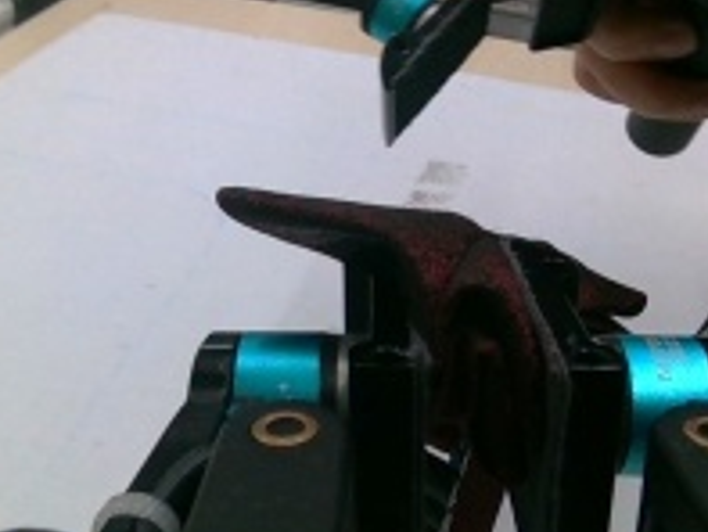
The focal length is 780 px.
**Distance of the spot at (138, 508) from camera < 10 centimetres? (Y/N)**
Y

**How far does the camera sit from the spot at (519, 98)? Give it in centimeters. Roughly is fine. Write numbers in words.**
fifty-one centimetres

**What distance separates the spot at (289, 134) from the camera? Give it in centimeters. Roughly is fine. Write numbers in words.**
forty-six centimetres

